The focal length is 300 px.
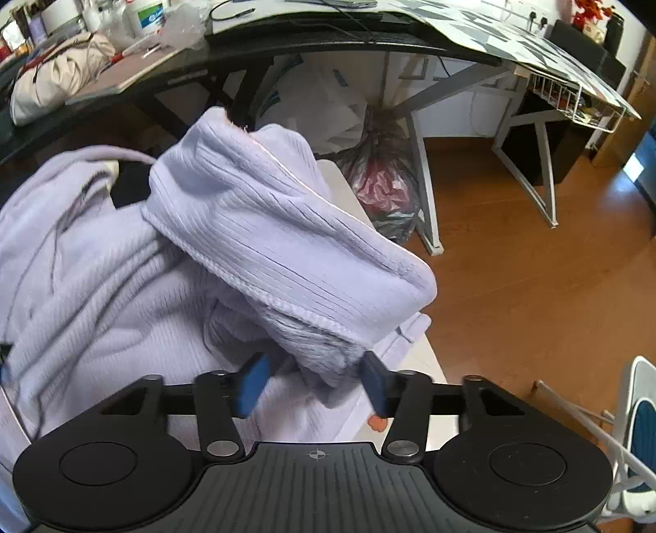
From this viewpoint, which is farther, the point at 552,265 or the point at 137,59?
the point at 552,265

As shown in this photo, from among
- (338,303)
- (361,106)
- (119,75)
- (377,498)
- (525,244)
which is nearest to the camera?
(377,498)

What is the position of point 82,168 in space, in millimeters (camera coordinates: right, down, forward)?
(-234, -118, 226)

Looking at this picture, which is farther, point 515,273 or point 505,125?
point 505,125

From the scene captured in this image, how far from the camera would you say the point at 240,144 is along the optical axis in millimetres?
117

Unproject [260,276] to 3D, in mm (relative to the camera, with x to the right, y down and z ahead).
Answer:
(-21, -4, 121)

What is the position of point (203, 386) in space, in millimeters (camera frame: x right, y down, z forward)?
(-33, 30, 84)

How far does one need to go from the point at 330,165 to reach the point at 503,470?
56.6 cm

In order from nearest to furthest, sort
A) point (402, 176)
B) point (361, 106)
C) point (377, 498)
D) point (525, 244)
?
point (377, 498) → point (361, 106) → point (402, 176) → point (525, 244)

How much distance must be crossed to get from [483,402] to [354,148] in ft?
3.150

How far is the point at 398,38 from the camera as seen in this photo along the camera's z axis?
1.329 ft

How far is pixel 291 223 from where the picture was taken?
12.1 centimetres

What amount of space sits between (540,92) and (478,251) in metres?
0.683

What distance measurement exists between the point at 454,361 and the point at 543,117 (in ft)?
4.116

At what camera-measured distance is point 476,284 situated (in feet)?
3.419

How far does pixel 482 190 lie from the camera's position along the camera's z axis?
1.270m

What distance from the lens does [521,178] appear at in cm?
131.6

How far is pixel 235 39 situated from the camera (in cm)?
39.2

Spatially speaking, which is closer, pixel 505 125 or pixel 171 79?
pixel 171 79

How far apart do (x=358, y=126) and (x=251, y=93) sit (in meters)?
0.436

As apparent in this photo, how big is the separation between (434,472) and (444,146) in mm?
1676

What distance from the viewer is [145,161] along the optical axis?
0.308 m

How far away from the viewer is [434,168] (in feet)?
4.311
